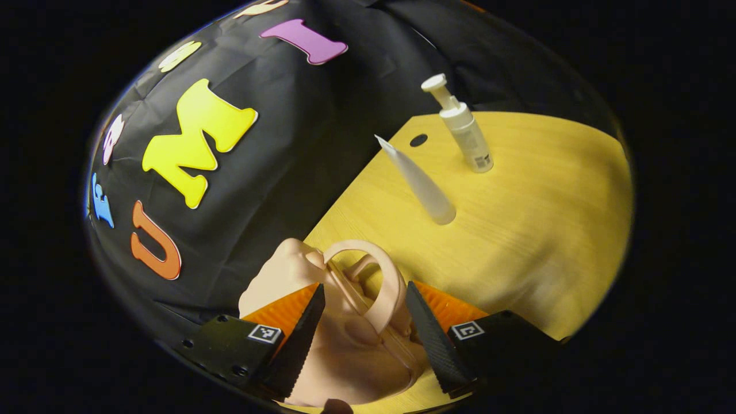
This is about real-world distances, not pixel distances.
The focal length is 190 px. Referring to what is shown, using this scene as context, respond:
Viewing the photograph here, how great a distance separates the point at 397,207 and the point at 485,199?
173 mm

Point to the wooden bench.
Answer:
(545, 229)

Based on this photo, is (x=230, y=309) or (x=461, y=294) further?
(x=230, y=309)

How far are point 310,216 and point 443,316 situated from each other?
0.502 meters

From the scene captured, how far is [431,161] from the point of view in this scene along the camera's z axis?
1.235 feet

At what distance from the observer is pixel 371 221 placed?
15.46 inches

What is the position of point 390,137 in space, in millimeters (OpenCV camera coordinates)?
(78, -277, 558)

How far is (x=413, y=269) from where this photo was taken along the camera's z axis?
256mm

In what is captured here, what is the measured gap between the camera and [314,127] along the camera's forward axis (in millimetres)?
440

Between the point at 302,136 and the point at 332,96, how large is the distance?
165 millimetres

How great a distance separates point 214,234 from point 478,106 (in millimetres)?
1046

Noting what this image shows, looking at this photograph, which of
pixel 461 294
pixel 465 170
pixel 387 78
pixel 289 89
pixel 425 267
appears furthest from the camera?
pixel 387 78

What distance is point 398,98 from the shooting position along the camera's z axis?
0.509 meters

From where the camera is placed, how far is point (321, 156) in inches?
18.95

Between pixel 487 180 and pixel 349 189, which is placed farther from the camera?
pixel 349 189

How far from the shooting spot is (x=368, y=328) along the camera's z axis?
0.125 metres

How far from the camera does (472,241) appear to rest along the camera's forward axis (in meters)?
0.219

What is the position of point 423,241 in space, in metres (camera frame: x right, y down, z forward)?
(0.089, 0.054, 0.277)
